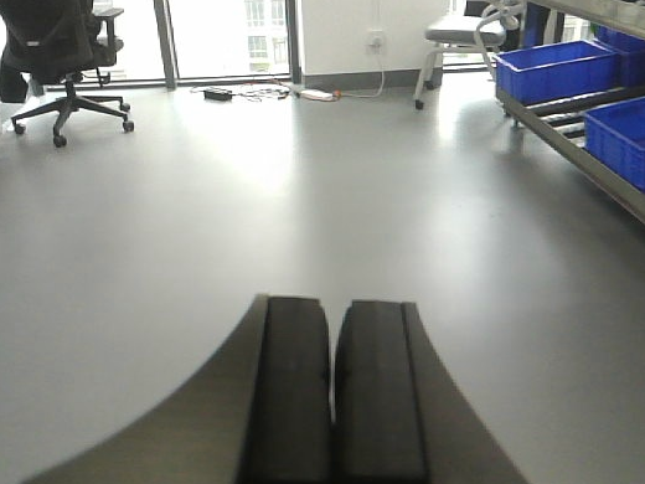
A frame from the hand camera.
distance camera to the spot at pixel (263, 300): 0.1 m.
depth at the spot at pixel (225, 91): 3.8 m.
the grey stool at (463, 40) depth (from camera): 3.2 m.
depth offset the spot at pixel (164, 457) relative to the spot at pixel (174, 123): -3.3 m.
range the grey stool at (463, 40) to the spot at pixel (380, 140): 0.7 m.
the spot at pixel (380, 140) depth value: 3.0 m.
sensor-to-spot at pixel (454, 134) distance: 3.0 m.
